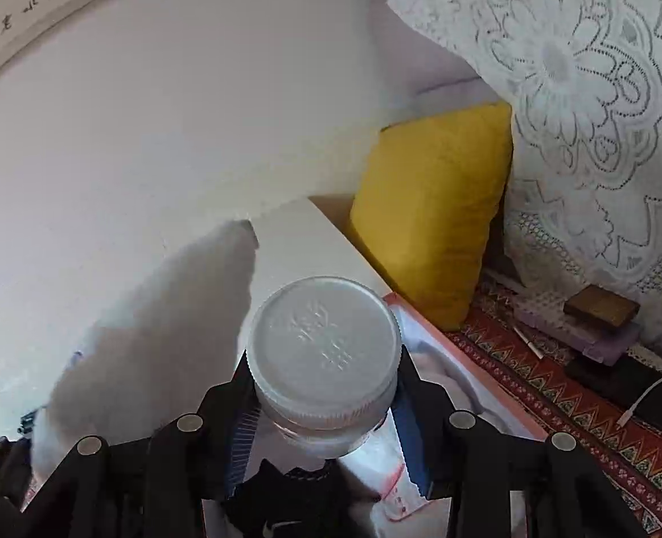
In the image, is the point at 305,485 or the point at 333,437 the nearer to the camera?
the point at 333,437

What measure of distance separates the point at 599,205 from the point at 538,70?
0.638ft

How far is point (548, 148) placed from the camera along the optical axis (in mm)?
408

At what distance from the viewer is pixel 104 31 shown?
518 mm

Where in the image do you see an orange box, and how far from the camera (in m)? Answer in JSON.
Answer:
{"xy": [471, 370], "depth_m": 0.295}

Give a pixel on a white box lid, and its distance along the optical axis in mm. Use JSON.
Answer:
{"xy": [305, 244], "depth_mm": 687}

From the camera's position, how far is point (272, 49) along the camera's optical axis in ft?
2.172

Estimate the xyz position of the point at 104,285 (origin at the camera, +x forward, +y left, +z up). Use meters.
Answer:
(0.682, 0.519, -0.038)

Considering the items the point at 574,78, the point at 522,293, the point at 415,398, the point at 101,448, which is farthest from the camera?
the point at 522,293

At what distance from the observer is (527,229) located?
518 millimetres

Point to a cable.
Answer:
(642, 394)

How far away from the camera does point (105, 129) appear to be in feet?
1.948

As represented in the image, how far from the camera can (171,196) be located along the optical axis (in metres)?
0.689

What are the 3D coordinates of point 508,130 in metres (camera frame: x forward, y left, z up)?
(0.477, -0.283, 0.220)

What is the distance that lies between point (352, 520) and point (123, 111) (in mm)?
803

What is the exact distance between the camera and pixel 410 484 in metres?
0.248

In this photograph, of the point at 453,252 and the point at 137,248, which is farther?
the point at 137,248

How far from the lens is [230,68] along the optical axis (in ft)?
2.124

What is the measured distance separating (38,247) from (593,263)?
1073 mm

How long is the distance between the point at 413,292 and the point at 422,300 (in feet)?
0.067

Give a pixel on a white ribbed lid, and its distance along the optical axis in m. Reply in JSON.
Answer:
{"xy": [324, 353], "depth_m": 0.093}
